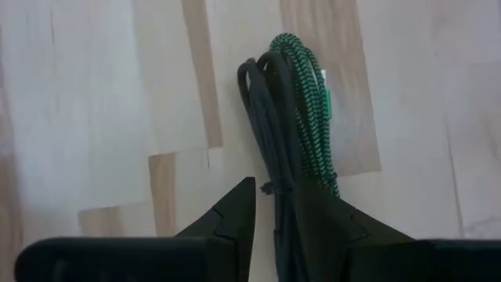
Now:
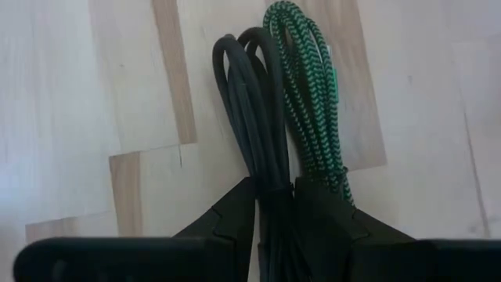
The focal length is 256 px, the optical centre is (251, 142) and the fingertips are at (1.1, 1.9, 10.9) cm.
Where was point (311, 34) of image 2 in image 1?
[309, 63]
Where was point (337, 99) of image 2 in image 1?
[329, 116]
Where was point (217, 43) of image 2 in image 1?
[240, 66]
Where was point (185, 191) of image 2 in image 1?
[211, 188]
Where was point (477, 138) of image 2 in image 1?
[456, 153]
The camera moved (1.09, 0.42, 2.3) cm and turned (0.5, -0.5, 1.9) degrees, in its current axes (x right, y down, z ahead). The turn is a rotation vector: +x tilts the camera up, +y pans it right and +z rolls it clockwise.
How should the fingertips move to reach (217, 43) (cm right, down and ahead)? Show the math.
Match in image 1: (240, 66)
Lens distortion: small
With the camera's turn undone = (240, 66) rotated by (-0.5, 0.5, -1.9) degrees = (240, 69)
Parallax in y = 69 - 43 = 26 px
Pixels from centre = 69 - 142 = -73 px
Depth = (focal length · move down - pixels from centre · move ahead) / parallax = (256 · 0.42 - (-73) · 2.3) / 26 = (107.52 - (-167.9)) / 26 = 275.42 / 26 = 10.6 cm
Right of the camera = (x - centre x) · depth / focal length = (217 - 251) · 10.6 / 256 = -1.4 cm
Down from the camera = (y - centre y) · depth / focal length = (43 - 142) · 10.6 / 256 = -4.1 cm
Offset = (right, down, depth) - fingertips = (-1.4, -4.1, 10.6) - (1.1, 1.9, 10.9) = (-2.5, -6.0, -0.3) cm
Between the fingers? no
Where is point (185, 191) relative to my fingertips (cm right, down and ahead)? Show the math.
Match in image 1: (211, 188)
Lens distortion: small
With the camera's turn undone = (211, 188) rotated by (-0.5, 0.5, -1.9) degrees = (215, 192)
Parallax in x = 215 - 185 = 30 px
Pixels from centre = 215 - 251 = -36 px
Depth = (focal length · move right - pixels from centre · move ahead) / parallax = (256 · 1.09 - (-36) · 2.3) / 30 = (279.04 - (-82.8)) / 30 = 361.84 / 30 = 12.1 cm
Right of the camera = (x - centre x) · depth / focal length = (185 - 251) · 12.1 / 256 = -3.1 cm
Down from the camera = (y - centre y) · depth / focal length = (191 - 142) · 12.1 / 256 = 2.3 cm
Offset = (right, down, depth) - fingertips = (-3.1, 2.3, 12.1) - (1.1, 1.9, 10.9) = (-4.2, 0.4, 1.2) cm
Between the fingers? maybe
